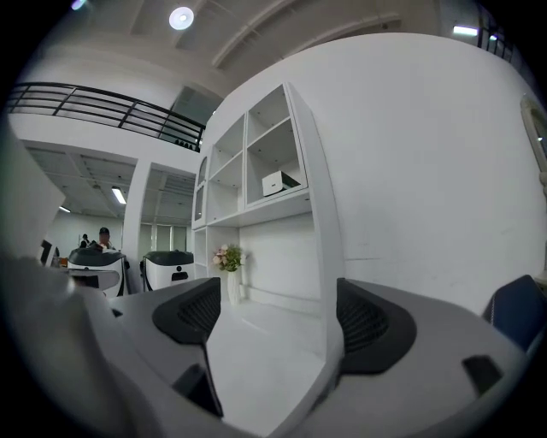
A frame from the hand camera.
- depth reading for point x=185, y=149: 1844mm
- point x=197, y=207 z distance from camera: 886mm
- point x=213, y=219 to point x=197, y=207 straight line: 220mm
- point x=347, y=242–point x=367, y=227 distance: 99mm
